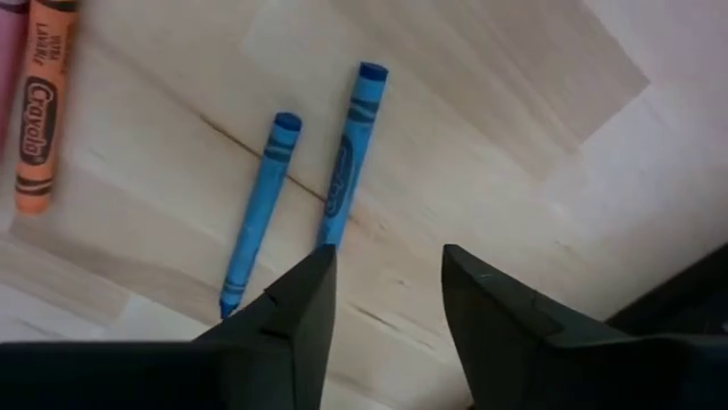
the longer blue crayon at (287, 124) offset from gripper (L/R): 3.3 cm to the left.
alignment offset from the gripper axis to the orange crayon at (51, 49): 9.4 cm to the left, then 5.9 cm up.
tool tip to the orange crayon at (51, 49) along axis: 1.1 cm.
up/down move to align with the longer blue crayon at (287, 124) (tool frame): 3.8 cm up.
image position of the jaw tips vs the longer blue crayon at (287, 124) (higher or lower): Lower.
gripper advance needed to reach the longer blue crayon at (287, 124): 1.5 cm.
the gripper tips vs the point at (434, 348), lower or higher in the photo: Higher.
